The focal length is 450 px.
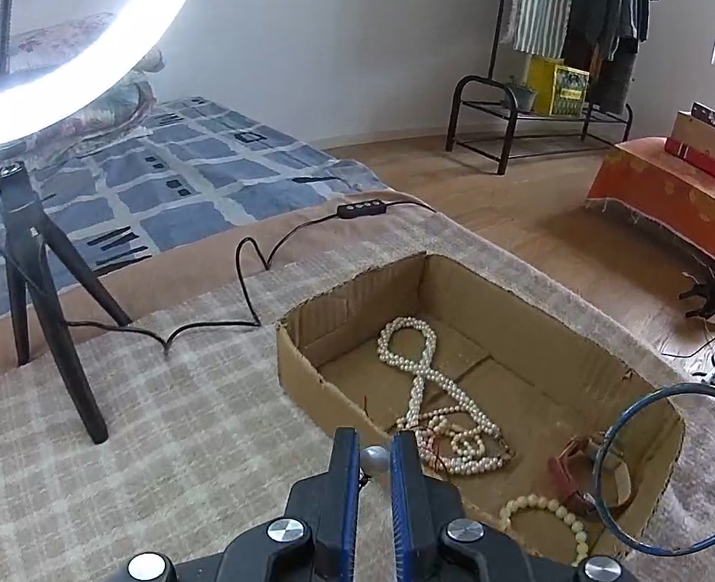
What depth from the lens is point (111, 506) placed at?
23.4 cm

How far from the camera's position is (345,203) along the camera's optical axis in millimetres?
612

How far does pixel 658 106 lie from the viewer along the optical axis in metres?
2.338

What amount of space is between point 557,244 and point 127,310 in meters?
1.263

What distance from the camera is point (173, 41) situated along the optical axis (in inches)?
48.93

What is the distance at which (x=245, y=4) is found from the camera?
4.303 feet

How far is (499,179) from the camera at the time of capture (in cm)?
175.1

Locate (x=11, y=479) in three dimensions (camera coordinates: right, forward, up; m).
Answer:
(-0.254, 0.230, -0.129)

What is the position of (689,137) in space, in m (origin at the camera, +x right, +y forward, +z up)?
(1.360, 1.400, 0.673)

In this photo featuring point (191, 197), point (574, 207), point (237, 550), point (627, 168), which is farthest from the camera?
point (574, 207)

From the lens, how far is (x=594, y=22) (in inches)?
66.32

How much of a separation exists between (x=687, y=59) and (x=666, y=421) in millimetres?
3148

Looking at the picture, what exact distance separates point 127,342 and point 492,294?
31.9cm

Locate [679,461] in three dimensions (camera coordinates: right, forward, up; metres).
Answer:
(0.271, 0.284, -0.137)

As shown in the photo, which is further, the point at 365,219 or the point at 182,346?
the point at 365,219

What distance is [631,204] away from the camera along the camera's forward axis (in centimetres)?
143.4

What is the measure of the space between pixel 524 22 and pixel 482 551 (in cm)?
205.6

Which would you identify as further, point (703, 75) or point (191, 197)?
point (703, 75)

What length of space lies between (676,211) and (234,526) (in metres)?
1.670

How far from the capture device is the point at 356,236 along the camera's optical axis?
53.5 cm

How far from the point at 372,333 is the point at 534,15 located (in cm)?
190.6

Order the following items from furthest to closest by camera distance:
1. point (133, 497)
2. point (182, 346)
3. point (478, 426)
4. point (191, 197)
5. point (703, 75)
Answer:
point (703, 75)
point (191, 197)
point (182, 346)
point (478, 426)
point (133, 497)

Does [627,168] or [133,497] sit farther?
[627,168]
